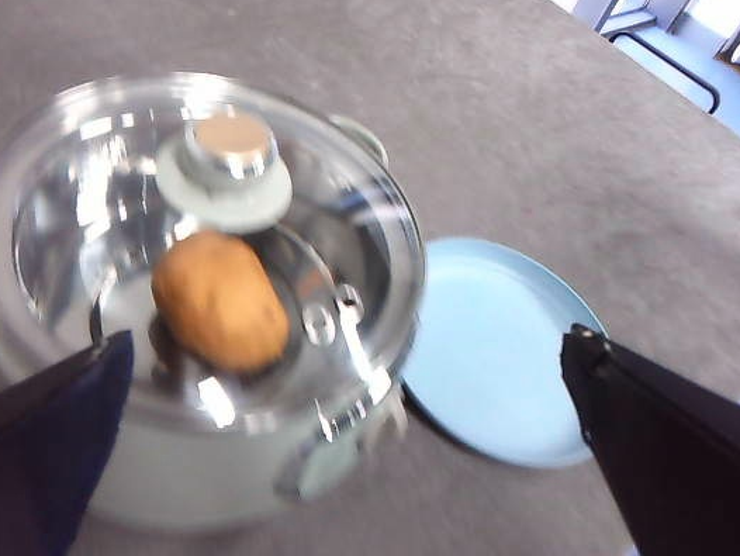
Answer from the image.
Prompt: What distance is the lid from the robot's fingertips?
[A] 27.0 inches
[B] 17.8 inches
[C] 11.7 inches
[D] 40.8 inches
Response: C

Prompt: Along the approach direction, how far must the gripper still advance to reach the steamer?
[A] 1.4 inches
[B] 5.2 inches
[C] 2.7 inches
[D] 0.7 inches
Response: B

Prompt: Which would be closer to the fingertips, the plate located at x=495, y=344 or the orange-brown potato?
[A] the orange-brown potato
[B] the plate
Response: A

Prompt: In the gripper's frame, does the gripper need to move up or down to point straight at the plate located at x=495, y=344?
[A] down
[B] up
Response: A

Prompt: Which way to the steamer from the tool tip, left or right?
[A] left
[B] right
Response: A

